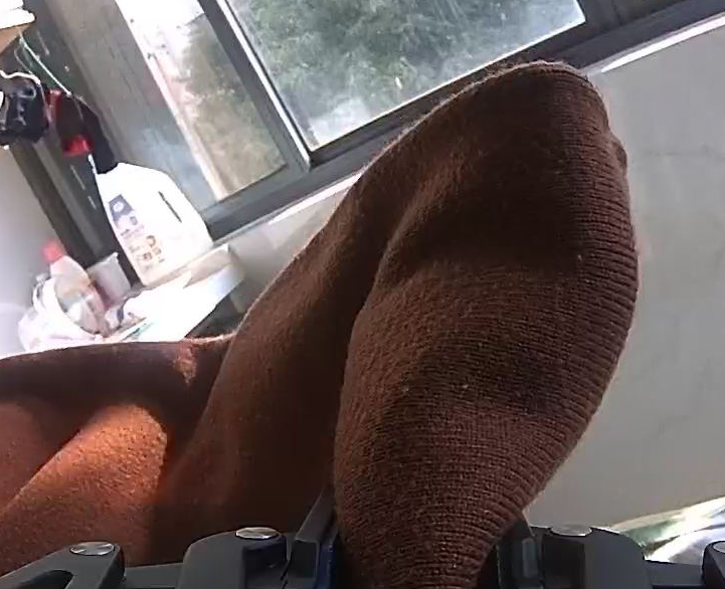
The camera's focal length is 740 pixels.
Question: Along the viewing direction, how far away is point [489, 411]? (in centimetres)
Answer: The camera is 10.3cm from point [489, 411].

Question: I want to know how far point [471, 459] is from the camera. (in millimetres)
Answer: Roughly 101mm.

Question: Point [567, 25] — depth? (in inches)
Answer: Looks like 51.7in.

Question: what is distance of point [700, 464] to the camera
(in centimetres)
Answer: Close to 143.8cm.

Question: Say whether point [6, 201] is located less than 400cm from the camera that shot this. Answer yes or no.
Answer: Yes

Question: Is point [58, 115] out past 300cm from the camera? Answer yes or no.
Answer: No

